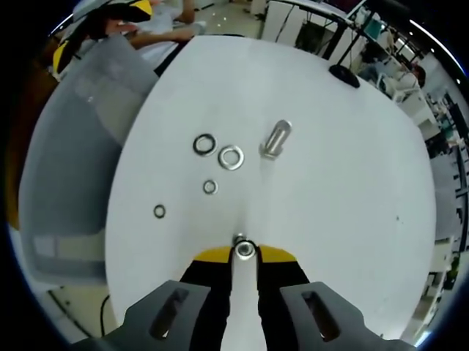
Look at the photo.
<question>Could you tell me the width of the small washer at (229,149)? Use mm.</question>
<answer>34</answer>
